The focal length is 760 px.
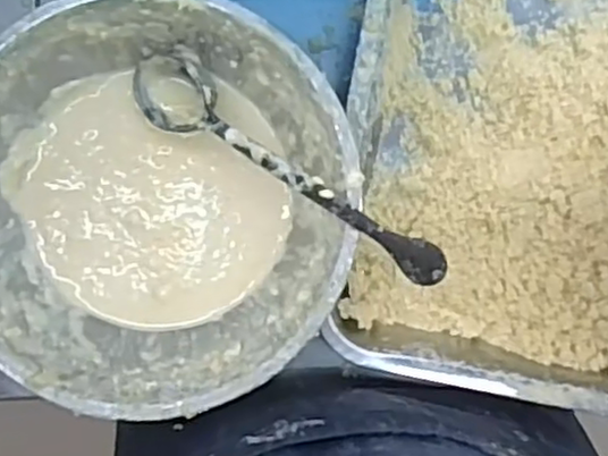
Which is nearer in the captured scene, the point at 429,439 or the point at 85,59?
the point at 429,439

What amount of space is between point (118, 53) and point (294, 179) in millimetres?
136

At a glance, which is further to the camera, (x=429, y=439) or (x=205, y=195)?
(x=205, y=195)

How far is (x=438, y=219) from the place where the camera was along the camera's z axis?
1.584 ft

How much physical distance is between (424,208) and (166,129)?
17.0cm

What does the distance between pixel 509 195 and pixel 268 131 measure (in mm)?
157

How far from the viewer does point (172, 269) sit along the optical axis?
0.47 m

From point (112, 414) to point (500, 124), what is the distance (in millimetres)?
292

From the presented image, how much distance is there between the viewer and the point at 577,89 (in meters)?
0.49

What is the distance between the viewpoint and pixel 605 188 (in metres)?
0.48

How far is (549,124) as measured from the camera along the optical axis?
0.48 meters

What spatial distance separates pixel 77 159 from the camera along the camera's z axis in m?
0.47

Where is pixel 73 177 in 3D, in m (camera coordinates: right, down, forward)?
(-0.144, -0.032, 0.468)

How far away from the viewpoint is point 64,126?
0.47m

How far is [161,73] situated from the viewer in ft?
1.51

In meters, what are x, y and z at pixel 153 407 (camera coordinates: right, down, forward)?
(-0.081, 0.095, 0.412)

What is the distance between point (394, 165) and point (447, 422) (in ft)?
0.54

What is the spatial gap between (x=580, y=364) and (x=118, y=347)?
0.28 meters

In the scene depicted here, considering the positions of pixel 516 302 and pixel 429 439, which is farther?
pixel 516 302

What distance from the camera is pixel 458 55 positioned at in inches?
19.14

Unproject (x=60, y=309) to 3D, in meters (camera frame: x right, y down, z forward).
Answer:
(-0.148, 0.048, 0.462)
